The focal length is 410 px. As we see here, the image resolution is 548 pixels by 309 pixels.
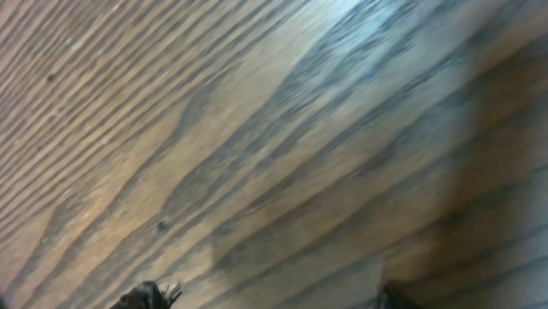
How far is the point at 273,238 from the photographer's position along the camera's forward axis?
108 millimetres

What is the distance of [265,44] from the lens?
0.092m

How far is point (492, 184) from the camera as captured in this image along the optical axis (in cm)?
8.2

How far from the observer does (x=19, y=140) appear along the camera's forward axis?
0.459 feet

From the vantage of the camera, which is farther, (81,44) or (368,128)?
(81,44)

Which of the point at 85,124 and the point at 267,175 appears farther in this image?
the point at 85,124

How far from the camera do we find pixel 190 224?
4.68 inches

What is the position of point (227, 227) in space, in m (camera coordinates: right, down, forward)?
(-0.013, 0.020, 0.114)

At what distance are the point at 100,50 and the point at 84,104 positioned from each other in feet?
0.061

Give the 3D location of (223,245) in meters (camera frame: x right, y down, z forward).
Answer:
(-0.014, 0.026, 0.116)

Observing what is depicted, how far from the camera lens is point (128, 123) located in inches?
4.60

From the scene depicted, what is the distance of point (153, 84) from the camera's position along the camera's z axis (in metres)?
0.109

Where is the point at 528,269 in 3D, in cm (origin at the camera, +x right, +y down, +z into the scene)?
(5.3, 2.4, 8.4)

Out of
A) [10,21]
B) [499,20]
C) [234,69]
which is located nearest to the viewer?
[499,20]

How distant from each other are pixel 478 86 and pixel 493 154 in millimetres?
14

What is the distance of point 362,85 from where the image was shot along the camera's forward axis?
86mm

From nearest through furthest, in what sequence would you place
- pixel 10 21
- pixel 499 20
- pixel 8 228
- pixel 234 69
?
pixel 499 20 < pixel 234 69 < pixel 10 21 < pixel 8 228

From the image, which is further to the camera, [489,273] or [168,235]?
[168,235]

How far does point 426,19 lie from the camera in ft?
0.254

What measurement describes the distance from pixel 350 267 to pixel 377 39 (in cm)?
5.5

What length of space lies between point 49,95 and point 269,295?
0.300 feet

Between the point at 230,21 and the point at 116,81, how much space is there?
0.134ft
